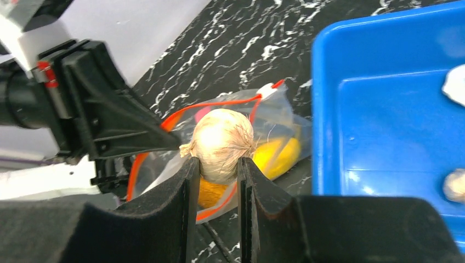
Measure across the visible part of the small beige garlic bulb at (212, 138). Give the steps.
True span ≈ 3.5 cm
Endpoints: (195, 125), (238, 158)
Apparent span = √((238 − 195)² + (158 − 125)²) = 54 px
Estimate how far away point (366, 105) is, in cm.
42.4
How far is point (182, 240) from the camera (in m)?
0.088
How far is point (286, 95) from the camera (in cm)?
48.9
